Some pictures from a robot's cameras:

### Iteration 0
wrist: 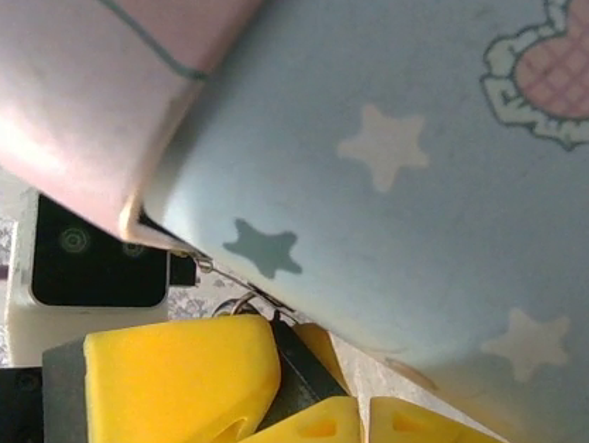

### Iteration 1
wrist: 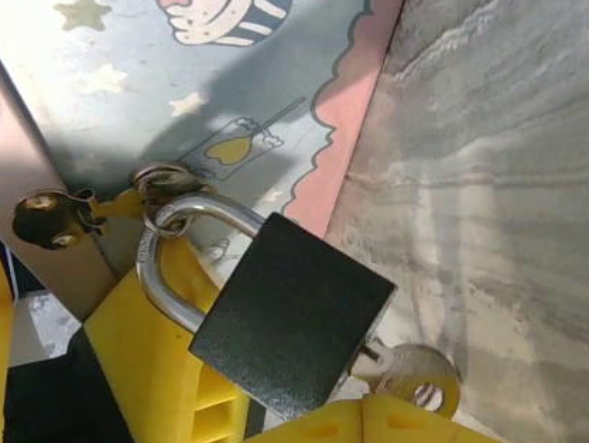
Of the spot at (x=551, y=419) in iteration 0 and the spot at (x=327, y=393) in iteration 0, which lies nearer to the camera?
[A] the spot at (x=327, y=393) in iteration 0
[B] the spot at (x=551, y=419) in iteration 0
[B]

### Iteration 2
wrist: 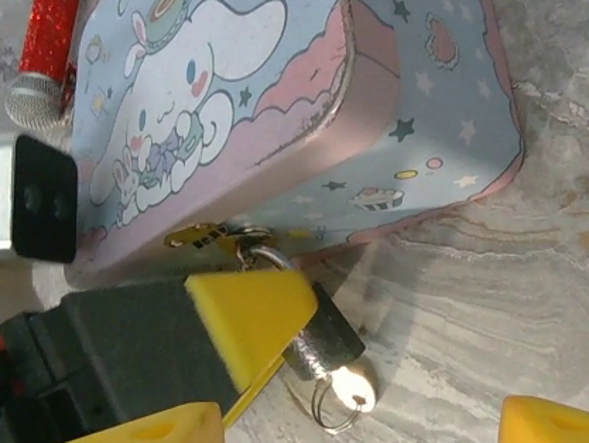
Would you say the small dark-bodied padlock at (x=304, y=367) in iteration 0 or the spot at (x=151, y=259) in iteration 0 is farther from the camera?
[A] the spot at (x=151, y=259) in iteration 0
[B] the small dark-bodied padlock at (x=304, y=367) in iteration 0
[A]

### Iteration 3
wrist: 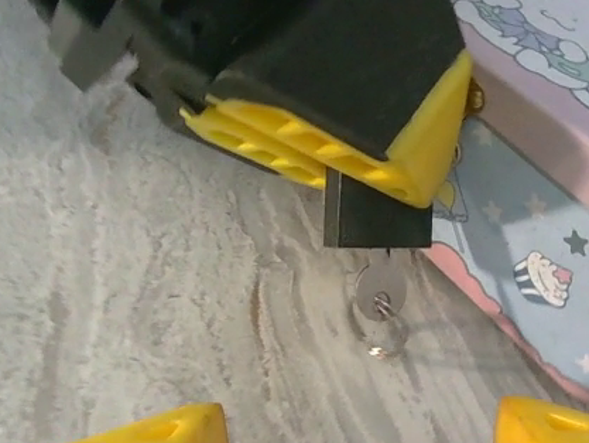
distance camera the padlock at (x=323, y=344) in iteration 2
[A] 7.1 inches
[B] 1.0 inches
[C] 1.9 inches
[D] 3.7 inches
[A]

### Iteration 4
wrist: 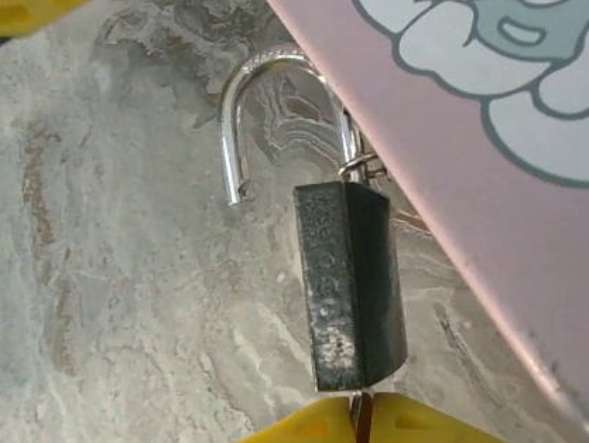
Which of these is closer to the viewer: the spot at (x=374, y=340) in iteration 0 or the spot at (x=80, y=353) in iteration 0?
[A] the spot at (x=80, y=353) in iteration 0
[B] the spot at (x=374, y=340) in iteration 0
[B]
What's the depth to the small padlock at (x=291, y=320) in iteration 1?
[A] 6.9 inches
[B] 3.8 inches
[B]
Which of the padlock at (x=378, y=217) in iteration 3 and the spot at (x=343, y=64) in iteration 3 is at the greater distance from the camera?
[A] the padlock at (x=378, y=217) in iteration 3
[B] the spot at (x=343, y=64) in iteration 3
[A]
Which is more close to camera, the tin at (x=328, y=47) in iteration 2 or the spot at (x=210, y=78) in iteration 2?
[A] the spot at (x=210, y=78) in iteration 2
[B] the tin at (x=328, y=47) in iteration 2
[B]
